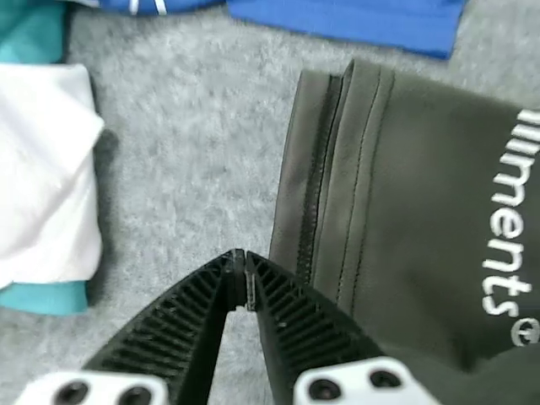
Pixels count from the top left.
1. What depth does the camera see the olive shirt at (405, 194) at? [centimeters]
Roughly 16.1 centimeters
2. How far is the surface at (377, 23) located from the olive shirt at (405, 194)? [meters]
Roughly 0.080 meters
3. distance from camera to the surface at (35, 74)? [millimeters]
Roughly 154 millimeters
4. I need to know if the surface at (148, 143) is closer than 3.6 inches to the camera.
Nope
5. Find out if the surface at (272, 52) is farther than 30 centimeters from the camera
Nope
